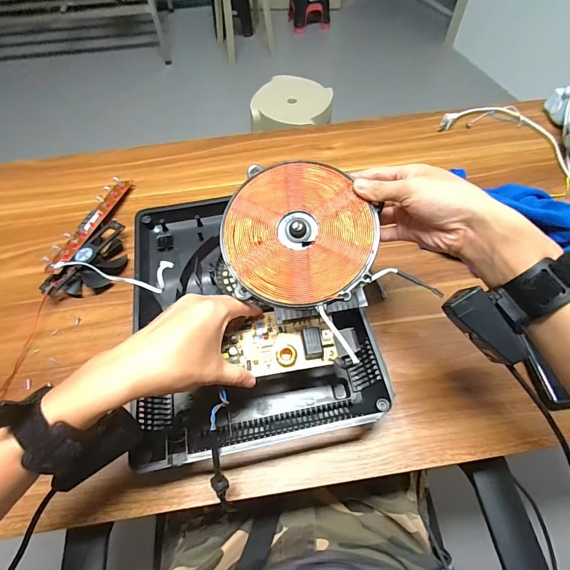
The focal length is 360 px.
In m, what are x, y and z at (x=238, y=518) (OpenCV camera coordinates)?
(-0.063, 0.315, 0.486)

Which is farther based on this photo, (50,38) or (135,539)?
(50,38)

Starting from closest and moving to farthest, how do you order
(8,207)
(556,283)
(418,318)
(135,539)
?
(556,283)
(418,318)
(8,207)
(135,539)

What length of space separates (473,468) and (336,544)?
0.206 m

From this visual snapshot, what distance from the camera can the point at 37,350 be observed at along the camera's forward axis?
0.473m

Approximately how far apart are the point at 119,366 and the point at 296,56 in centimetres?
273.4

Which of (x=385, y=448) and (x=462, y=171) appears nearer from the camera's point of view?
(x=385, y=448)

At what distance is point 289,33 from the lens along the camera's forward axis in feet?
7.647

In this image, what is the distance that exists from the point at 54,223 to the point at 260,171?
42.7 cm

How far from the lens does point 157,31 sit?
2086 millimetres

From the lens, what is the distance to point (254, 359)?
37.8 cm

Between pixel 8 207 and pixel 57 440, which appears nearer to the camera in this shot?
pixel 57 440

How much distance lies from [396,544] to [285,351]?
332mm

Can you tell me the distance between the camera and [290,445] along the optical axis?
0.408 m

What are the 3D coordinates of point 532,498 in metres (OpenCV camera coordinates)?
(0.321, 0.277, 0.466)

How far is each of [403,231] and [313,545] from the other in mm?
418

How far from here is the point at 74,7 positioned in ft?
6.672

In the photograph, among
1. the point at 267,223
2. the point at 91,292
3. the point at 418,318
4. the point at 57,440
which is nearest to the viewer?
the point at 57,440

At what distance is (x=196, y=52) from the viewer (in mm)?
2263

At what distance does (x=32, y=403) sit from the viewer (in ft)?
0.825

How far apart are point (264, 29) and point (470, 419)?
99.75 inches

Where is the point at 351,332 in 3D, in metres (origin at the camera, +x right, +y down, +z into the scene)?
(0.069, 0.049, 0.373)

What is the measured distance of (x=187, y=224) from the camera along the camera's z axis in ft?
1.751
